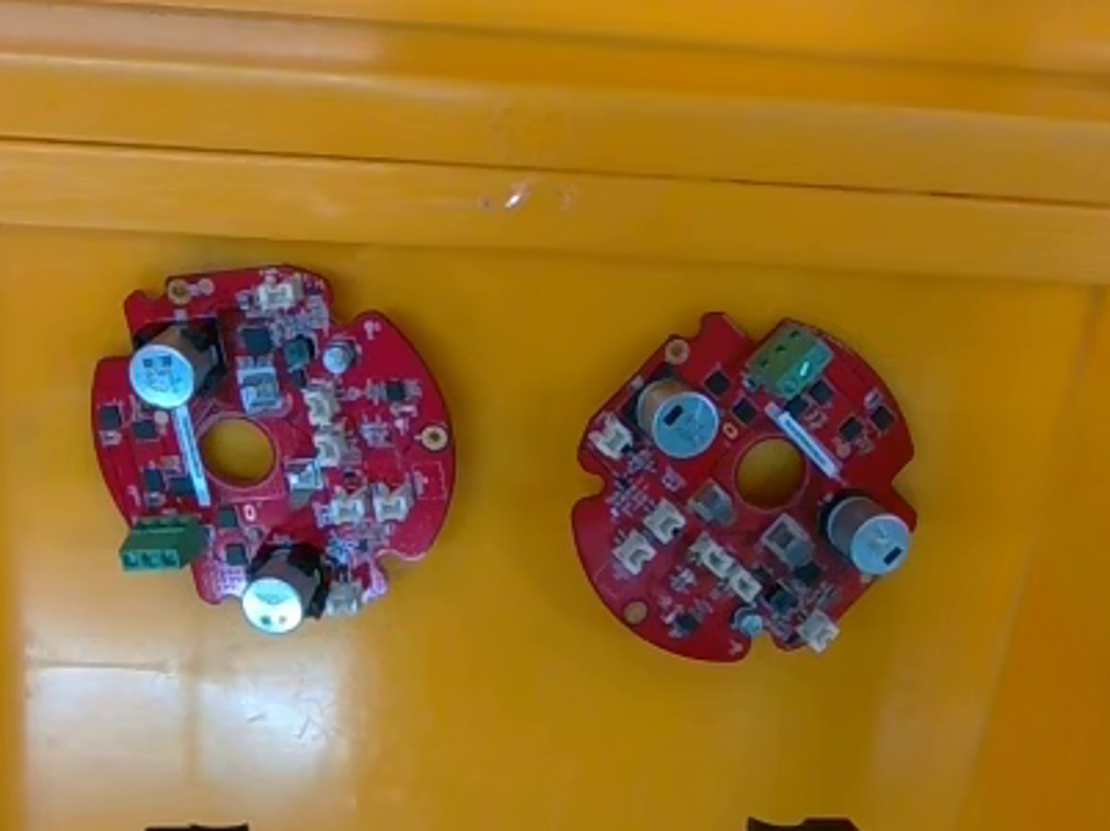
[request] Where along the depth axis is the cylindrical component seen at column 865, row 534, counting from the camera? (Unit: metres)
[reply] 0.269
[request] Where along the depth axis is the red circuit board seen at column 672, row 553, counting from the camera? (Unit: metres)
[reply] 0.276
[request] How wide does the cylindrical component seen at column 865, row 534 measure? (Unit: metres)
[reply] 0.021
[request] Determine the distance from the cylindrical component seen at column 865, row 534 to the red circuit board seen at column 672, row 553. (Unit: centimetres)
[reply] 4.8
